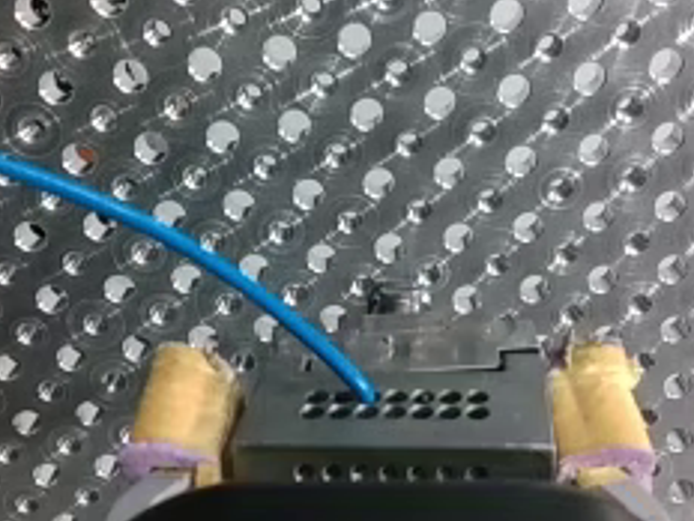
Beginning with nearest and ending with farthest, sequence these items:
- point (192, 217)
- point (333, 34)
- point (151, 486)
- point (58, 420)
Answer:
point (151, 486) < point (333, 34) < point (192, 217) < point (58, 420)

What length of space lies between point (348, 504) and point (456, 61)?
0.553 ft

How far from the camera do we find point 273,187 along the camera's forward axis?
245mm

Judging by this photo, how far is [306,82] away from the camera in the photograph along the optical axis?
233 millimetres

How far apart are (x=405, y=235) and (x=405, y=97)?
1.53 inches

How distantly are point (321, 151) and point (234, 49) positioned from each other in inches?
1.36

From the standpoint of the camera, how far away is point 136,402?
0.897 ft

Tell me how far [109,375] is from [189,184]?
66mm

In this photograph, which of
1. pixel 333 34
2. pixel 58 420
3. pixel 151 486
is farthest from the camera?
pixel 58 420

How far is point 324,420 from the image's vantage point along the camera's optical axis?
0.100 m

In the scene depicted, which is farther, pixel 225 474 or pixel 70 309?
pixel 70 309

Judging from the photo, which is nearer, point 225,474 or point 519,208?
point 225,474

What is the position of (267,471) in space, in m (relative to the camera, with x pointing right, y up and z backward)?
(-0.009, -0.023, -0.100)

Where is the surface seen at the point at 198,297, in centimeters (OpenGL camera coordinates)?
(-4.2, -1.1, -25.9)

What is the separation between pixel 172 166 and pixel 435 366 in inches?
6.01

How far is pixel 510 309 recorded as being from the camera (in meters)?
0.258

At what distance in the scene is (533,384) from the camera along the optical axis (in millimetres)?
103

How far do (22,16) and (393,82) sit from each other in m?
0.095

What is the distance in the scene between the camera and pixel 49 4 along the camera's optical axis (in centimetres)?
22.8

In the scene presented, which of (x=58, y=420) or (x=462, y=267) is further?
(x=58, y=420)

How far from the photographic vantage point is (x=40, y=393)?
10.77 inches

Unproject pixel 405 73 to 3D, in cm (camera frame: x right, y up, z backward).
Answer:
(1.5, 4.8, -23.2)

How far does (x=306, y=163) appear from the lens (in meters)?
0.242
